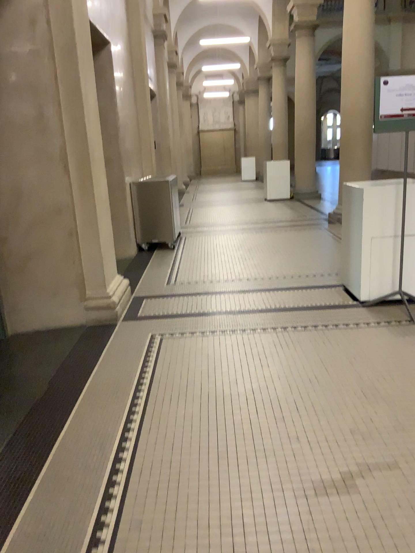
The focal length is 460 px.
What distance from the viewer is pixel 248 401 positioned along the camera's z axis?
2588mm

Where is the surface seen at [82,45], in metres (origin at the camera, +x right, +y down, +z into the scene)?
(-0.96, -1.75, 3.52)

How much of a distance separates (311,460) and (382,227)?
2343 millimetres

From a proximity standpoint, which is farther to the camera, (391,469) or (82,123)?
(82,123)

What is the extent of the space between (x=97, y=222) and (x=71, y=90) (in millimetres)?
1036

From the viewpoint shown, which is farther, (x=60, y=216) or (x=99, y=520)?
(x=60, y=216)

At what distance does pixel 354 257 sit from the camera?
4094mm

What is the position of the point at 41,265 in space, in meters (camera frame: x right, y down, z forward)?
(-1.35, -0.07, 3.73)

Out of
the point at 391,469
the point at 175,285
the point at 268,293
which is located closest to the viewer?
the point at 391,469

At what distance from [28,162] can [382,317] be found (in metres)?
3.03

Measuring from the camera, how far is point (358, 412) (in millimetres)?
2424

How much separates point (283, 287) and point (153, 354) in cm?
181

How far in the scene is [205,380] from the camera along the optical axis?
2.86 meters

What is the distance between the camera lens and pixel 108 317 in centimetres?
403

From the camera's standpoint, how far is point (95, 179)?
3.83 metres

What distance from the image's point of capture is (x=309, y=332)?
352cm

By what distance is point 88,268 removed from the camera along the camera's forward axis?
3.94 m

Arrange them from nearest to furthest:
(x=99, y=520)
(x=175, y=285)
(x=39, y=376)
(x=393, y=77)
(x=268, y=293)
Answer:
(x=99, y=520)
(x=39, y=376)
(x=393, y=77)
(x=268, y=293)
(x=175, y=285)

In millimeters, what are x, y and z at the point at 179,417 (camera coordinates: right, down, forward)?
(-155, 762, 2480)

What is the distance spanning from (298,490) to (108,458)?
0.88m

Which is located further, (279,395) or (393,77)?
(393,77)

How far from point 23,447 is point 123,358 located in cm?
102

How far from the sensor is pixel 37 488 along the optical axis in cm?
201
